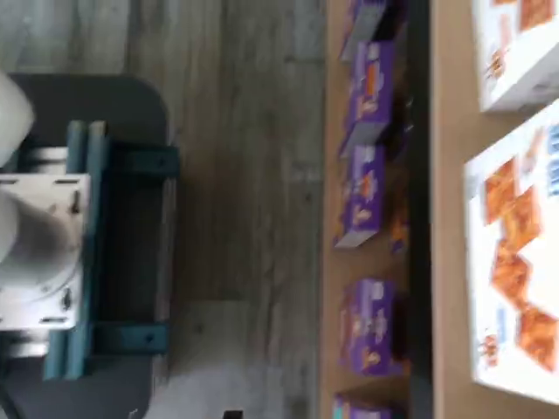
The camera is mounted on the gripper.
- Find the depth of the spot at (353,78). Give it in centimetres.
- 88.1 cm
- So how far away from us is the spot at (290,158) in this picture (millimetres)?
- 1114 mm
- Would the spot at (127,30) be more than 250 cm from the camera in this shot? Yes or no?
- no
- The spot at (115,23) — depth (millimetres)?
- 1156 mm
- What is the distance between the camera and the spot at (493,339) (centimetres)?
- 30.5 cm
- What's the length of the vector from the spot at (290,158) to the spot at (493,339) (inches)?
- 33.1 in
